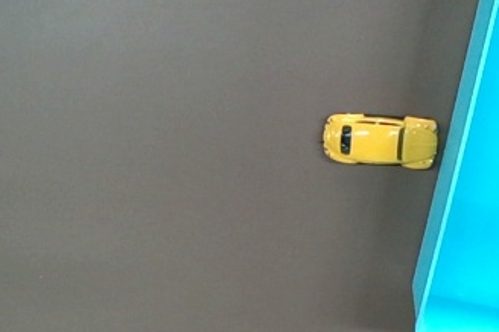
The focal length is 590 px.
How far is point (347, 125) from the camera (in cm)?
53.9
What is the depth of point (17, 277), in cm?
58.7
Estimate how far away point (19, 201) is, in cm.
57.2
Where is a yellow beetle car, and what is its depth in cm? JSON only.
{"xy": [355, 136], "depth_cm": 53.4}
